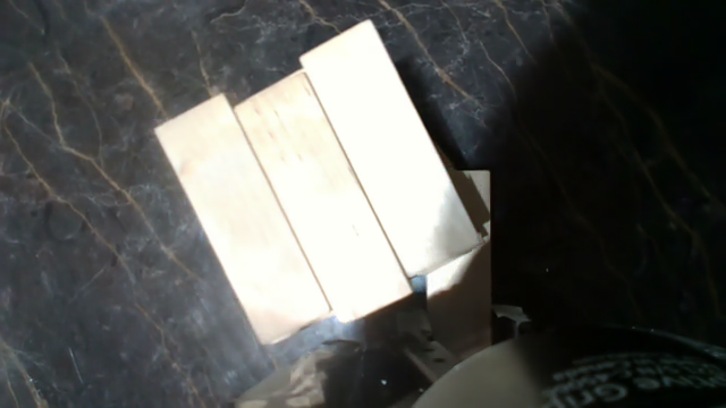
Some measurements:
Distance (the surface at (38,49), the surface at (270,135)):
159 millimetres.
camera depth of the surface at (85,59):
238 millimetres.
range the surface at (270,180) to the surface at (134,95):
119 millimetres.
the surface at (270,135) depth estimate:
157 millimetres.
the surface at (38,49) z-depth:
240 millimetres.
the surface at (87,269) depth:
240 millimetres.
the surface at (134,95) vs the surface at (270,180) depth delta:
79 millimetres.
the surface at (577,64) range from camera:
217 millimetres.
